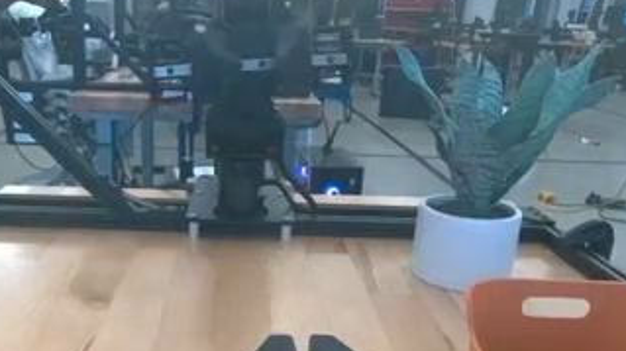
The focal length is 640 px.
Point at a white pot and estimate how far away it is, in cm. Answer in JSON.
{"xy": [464, 246], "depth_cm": 60.2}
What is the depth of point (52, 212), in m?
0.771
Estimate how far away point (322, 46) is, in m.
0.592
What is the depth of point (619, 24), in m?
3.554
